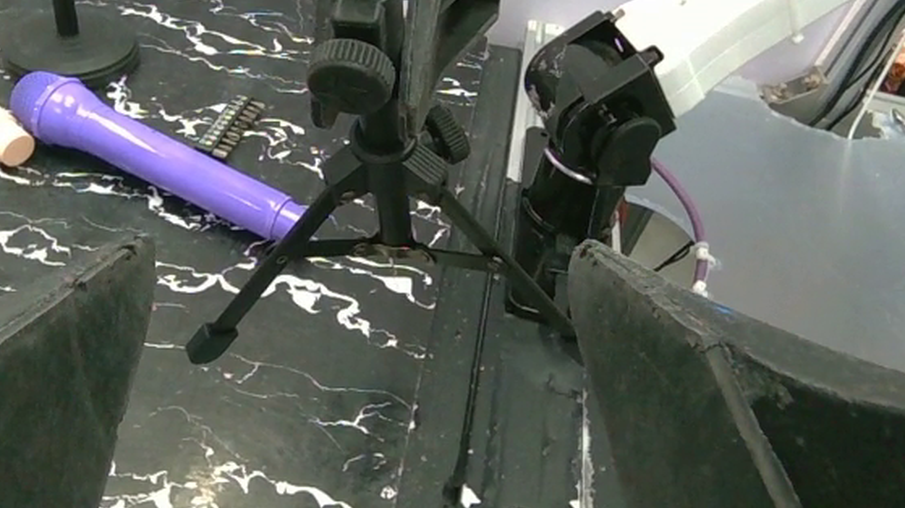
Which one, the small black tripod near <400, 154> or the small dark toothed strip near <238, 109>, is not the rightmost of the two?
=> The small dark toothed strip.
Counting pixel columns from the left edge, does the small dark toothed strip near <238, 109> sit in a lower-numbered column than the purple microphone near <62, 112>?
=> No.
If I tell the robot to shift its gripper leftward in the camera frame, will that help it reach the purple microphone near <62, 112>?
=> Yes.
